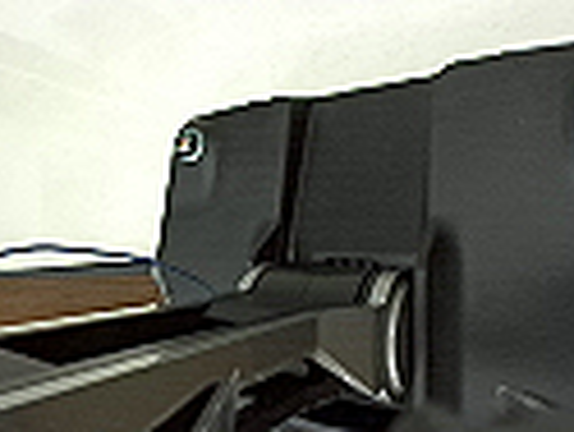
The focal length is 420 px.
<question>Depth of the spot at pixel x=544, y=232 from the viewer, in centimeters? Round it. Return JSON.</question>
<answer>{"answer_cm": 38}</answer>
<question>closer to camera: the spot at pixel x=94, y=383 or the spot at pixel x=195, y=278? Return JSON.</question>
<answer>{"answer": "spot at pixel x=94, y=383"}</answer>
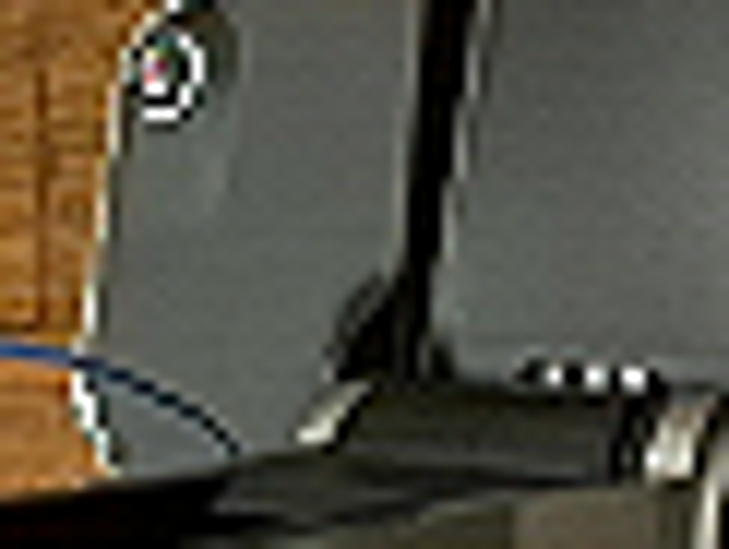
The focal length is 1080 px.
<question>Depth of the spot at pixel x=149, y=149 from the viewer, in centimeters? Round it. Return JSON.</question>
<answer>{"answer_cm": 67}</answer>
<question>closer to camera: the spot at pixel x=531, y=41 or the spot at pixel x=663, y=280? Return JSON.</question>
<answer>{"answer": "spot at pixel x=663, y=280"}</answer>
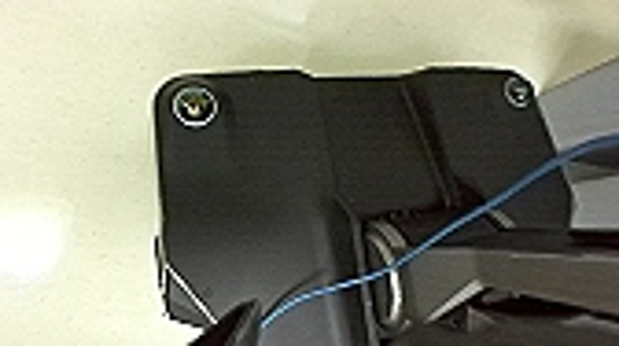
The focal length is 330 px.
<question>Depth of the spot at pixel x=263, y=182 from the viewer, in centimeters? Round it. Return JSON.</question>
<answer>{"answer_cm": 43}</answer>
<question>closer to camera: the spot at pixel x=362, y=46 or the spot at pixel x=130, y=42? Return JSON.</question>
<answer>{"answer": "spot at pixel x=130, y=42"}</answer>
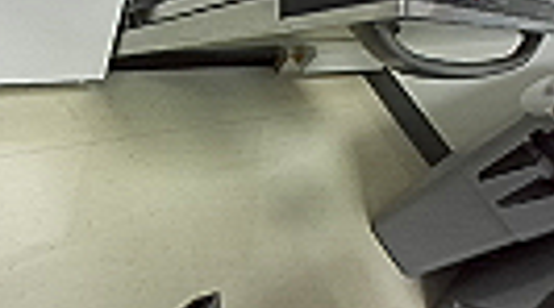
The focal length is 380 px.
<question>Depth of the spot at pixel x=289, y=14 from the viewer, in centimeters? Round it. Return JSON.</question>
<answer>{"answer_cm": 47}</answer>
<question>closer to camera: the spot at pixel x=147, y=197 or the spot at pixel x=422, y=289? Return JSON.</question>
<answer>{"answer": "spot at pixel x=147, y=197"}</answer>
